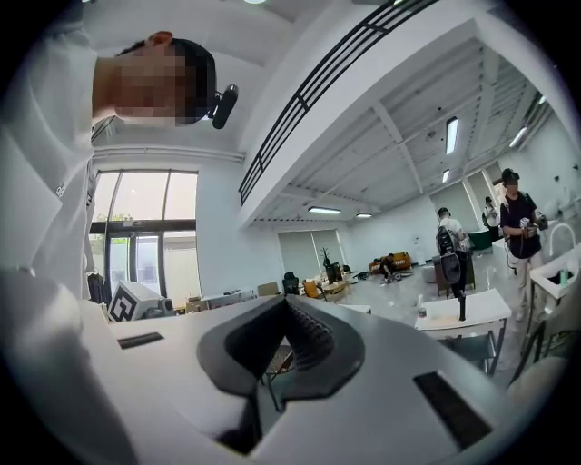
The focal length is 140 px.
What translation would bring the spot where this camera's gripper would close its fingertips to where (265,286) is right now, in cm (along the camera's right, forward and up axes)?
(-61.4, 368.1, -164.9)

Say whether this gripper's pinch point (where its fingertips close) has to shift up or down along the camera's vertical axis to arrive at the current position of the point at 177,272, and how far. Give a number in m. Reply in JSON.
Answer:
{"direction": "down", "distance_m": 1.120}

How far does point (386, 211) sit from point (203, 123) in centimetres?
742.3

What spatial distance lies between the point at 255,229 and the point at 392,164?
158.11 inches

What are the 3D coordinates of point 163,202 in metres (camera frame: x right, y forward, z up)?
(-3.497, 3.098, 0.716)

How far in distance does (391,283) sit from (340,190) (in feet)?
11.39

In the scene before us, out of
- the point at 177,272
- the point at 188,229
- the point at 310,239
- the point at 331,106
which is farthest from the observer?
the point at 310,239

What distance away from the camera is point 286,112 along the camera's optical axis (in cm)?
200.9

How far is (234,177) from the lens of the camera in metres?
4.31

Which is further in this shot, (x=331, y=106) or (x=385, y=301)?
(x=385, y=301)

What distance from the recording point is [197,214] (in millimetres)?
3427

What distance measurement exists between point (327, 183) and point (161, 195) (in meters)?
4.52

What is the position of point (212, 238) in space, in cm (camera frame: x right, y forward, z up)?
(-202.5, 348.8, -28.1)

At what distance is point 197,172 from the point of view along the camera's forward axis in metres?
3.87

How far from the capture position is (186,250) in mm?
3260

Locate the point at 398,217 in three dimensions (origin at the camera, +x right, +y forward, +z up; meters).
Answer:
(4.561, 4.719, 0.436)

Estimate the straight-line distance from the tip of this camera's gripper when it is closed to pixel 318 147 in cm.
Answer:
177.7

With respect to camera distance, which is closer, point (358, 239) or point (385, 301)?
point (385, 301)

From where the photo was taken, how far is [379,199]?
418.9 centimetres

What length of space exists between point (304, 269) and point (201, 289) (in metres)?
3.42

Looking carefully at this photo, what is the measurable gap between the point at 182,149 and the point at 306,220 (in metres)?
4.94

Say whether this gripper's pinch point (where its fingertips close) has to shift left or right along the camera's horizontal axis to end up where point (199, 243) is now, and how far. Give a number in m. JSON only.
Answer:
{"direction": "left", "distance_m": 2.311}

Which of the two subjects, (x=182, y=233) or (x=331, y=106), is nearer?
(x=331, y=106)

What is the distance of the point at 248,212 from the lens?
324.9cm

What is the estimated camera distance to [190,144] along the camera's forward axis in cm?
334.2

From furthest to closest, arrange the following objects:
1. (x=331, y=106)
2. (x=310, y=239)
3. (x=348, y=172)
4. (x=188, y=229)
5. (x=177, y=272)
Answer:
(x=310, y=239) > (x=188, y=229) > (x=177, y=272) > (x=348, y=172) > (x=331, y=106)

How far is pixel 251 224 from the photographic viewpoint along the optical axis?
4217mm
